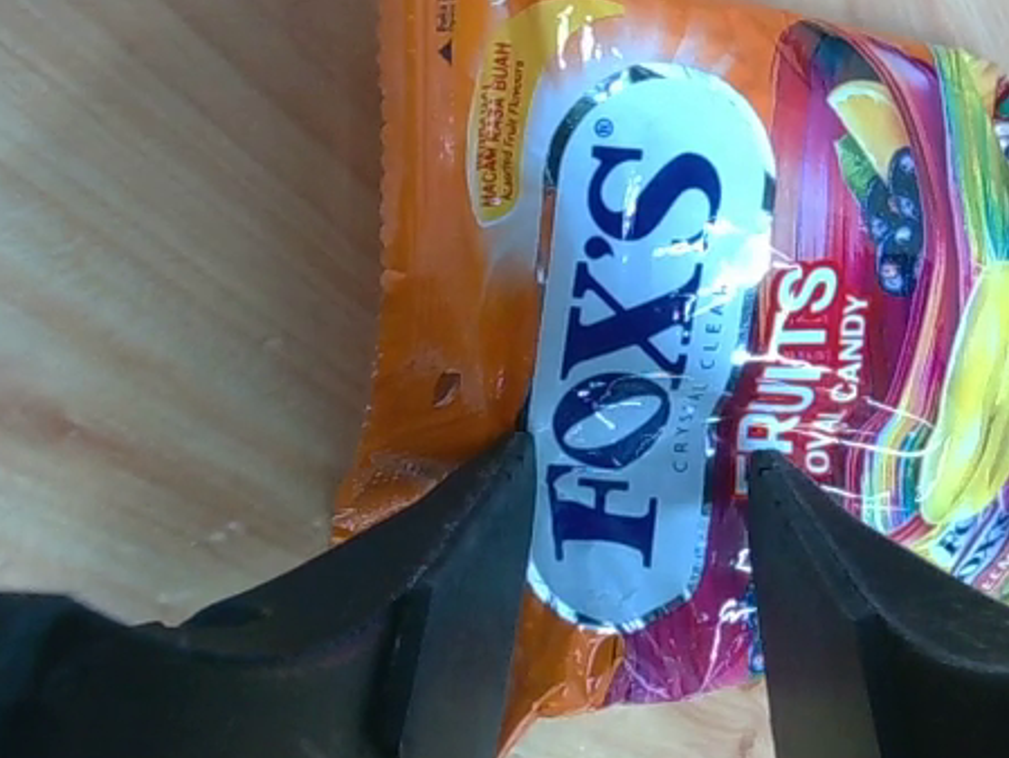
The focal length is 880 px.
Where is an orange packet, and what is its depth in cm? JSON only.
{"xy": [646, 253], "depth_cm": 12.6}
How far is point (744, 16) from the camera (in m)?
0.132
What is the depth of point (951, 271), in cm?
15.5
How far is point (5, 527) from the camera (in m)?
0.109
